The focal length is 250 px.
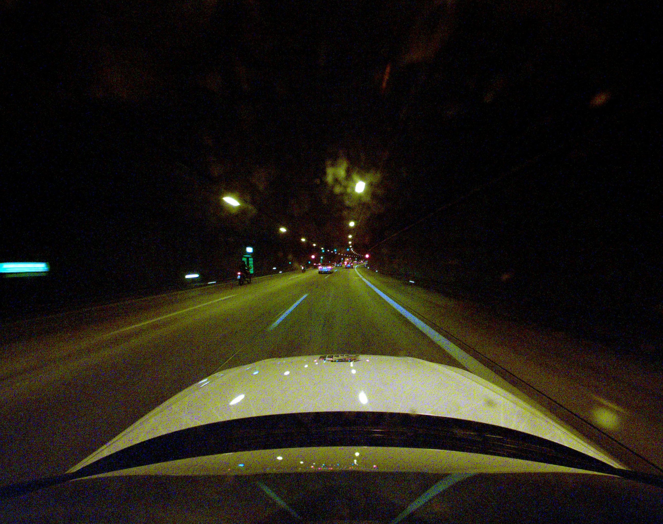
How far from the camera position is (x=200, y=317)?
7.02 metres

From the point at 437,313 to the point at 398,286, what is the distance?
8.08 m

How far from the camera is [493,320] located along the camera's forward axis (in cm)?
628

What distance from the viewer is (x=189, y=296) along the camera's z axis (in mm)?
11579

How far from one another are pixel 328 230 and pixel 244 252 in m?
9.36

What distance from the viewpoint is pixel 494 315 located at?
6843 millimetres

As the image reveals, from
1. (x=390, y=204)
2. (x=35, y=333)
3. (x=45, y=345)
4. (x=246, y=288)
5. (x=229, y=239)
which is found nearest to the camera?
(x=45, y=345)

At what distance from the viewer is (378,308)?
320 inches

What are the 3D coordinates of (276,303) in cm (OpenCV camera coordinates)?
(-227, 160, 939)

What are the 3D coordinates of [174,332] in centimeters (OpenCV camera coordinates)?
(-364, 160, 557)

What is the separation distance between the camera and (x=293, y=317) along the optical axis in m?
6.87

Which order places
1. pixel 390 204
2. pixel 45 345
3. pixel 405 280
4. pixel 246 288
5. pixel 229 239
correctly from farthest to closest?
1. pixel 229 239
2. pixel 405 280
3. pixel 390 204
4. pixel 246 288
5. pixel 45 345

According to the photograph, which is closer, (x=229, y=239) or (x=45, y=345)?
(x=45, y=345)

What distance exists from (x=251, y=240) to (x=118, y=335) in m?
24.1

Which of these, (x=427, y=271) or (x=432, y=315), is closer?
(x=432, y=315)

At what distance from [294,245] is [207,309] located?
127 ft

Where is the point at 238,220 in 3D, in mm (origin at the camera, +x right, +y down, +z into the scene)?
(-7478, -3027, 19022)

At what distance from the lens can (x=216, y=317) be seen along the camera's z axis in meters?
7.11

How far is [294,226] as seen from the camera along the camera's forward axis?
75.9ft

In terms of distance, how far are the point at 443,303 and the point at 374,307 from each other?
8.46 feet

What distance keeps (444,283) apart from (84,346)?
46.0ft

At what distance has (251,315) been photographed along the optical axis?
7299 mm

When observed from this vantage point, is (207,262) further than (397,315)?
Yes
